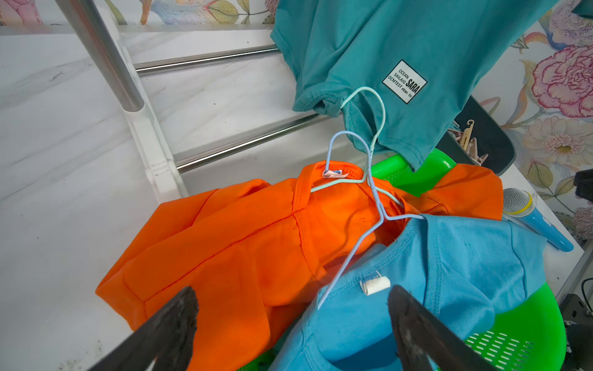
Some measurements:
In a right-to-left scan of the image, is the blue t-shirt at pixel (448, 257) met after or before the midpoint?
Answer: Before
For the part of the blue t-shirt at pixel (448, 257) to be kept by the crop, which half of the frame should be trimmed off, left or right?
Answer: Left
